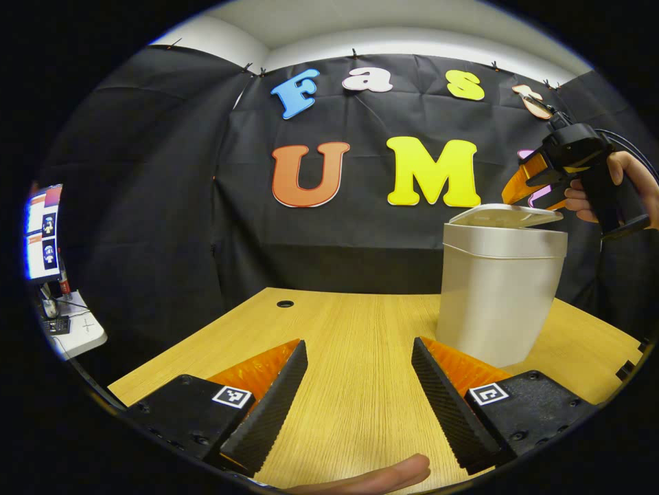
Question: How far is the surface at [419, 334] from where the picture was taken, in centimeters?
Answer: 41.8 cm.

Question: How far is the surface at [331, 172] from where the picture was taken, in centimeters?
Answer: 73.2 cm.

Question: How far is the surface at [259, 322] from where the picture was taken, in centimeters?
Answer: 50.5 cm.

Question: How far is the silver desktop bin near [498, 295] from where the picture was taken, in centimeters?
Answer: 22.2 cm.

